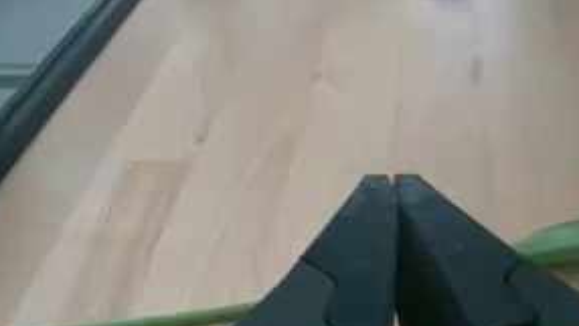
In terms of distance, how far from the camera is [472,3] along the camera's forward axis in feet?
1.33

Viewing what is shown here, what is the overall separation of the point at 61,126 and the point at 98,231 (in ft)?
0.29

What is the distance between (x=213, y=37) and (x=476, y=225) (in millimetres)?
343

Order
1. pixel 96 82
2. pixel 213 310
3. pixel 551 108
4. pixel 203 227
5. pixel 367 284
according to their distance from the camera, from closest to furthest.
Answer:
pixel 367 284, pixel 213 310, pixel 203 227, pixel 551 108, pixel 96 82

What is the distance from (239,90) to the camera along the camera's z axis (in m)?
0.36

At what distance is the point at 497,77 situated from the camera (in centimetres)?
34.2

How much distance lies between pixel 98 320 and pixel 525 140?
0.20 meters

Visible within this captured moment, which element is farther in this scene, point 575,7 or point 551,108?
point 575,7

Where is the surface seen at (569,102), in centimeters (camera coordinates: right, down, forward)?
(14.1, -3.0, 31.8)

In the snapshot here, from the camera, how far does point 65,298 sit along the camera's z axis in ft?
0.87

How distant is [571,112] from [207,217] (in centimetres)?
18.2

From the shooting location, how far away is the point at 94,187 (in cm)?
31.3

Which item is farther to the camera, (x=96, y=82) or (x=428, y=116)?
(x=96, y=82)

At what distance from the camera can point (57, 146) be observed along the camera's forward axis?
340mm

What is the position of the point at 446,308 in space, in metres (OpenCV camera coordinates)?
(0.018, 0.016, 0.074)

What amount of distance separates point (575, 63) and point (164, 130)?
0.22 metres

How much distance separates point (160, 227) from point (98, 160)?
0.06 meters

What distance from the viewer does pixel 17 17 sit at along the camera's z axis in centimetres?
224.9

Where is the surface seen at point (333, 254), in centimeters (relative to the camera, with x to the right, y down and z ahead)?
(0.5, 1.0, 7.5)

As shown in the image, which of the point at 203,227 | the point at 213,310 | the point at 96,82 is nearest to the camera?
the point at 213,310

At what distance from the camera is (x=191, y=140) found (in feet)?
1.08

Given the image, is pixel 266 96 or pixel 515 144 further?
pixel 266 96

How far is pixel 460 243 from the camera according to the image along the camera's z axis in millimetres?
78
